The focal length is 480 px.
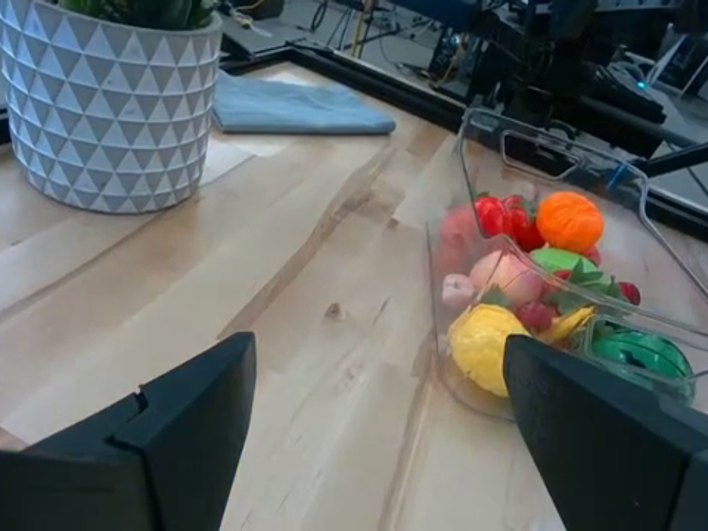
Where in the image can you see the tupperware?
[667, 272]

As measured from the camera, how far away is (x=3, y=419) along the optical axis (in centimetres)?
17.7

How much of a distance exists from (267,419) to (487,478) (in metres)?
0.103

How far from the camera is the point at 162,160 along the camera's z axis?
30.4 cm

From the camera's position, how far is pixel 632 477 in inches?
2.69

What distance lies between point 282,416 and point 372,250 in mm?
137

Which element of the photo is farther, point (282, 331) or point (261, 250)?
point (261, 250)

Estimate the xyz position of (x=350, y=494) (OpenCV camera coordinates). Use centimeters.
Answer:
(-0.2, 9.4, 19.4)

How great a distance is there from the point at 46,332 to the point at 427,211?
261mm

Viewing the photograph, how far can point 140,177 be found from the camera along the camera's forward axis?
293 millimetres

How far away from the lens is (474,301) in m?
0.304

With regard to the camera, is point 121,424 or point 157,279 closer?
point 121,424

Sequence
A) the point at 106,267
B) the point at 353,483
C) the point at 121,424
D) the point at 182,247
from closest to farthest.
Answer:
the point at 121,424 < the point at 353,483 < the point at 106,267 < the point at 182,247

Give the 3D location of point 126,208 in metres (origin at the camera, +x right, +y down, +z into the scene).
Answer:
(-0.138, -0.034, 0.284)

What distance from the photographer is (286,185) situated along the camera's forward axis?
344mm

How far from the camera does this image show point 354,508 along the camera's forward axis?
0.191 m

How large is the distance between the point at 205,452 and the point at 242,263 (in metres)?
0.204

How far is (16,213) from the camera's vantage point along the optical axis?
25.3 cm
